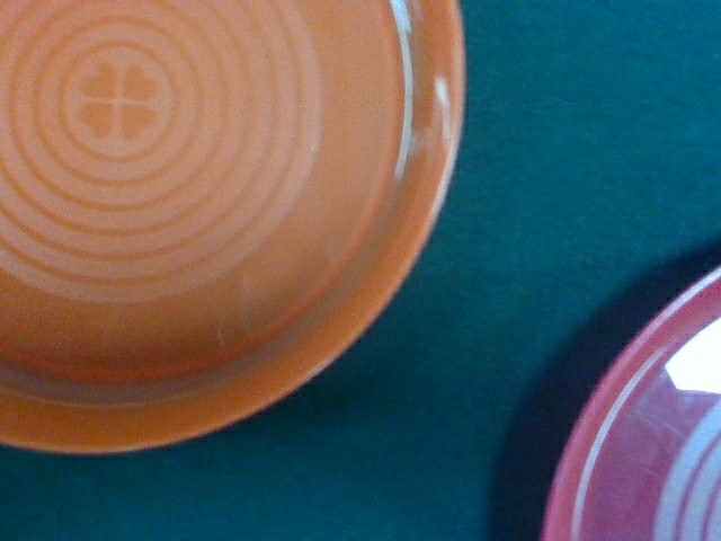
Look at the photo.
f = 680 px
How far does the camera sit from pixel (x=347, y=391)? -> About 7.6 in.
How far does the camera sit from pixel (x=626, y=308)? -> About 7.5 in.
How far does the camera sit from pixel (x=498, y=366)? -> About 7.5 in.
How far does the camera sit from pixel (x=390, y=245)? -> About 7.1 in.
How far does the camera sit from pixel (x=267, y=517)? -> About 7.6 in.
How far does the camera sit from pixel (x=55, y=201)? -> About 7.5 in.
